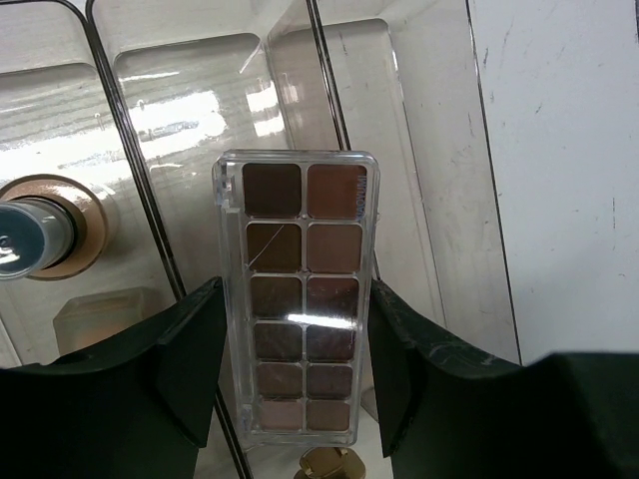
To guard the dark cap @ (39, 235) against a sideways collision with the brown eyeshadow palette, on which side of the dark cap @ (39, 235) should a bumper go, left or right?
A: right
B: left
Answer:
A
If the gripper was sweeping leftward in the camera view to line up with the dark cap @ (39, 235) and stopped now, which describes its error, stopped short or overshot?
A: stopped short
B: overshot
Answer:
A
